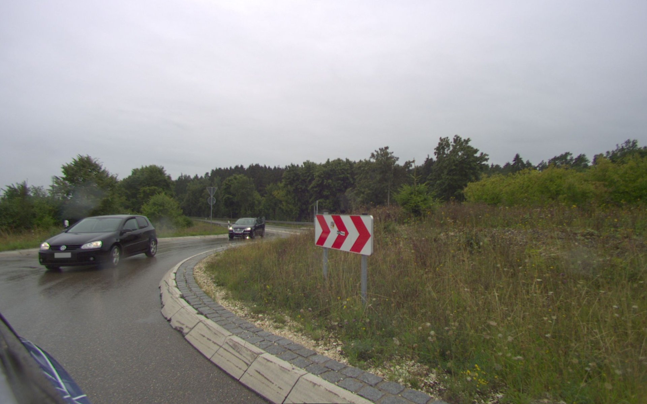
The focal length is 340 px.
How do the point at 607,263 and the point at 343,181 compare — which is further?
the point at 343,181

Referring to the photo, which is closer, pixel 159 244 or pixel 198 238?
pixel 159 244

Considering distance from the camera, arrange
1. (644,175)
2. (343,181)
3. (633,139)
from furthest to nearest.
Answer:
(343,181) → (633,139) → (644,175)

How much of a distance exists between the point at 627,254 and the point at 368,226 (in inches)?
157

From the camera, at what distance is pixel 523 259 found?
16.9ft

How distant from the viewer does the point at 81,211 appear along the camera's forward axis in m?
22.3

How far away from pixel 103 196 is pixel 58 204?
2523 millimetres

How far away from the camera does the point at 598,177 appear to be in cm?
1035

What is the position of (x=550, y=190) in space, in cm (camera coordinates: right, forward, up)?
(739, 1069, 32)

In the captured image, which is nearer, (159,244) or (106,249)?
(106,249)

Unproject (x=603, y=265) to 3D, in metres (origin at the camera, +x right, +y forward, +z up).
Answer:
(3.91, 4.60, -0.86)

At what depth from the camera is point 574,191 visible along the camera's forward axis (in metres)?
9.26

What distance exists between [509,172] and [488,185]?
3.16 ft

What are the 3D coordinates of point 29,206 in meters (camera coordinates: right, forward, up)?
(-16.18, 18.80, -0.33)

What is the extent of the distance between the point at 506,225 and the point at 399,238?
168 inches

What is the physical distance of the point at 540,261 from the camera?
497 centimetres

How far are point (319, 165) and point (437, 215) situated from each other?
5890cm

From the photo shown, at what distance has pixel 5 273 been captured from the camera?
8.37 metres

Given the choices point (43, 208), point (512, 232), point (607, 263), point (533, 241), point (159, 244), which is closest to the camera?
point (607, 263)

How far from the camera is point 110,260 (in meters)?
9.45

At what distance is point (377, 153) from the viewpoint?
50.8m

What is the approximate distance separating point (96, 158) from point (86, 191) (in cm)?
258

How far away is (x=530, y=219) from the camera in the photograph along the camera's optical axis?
7435 mm
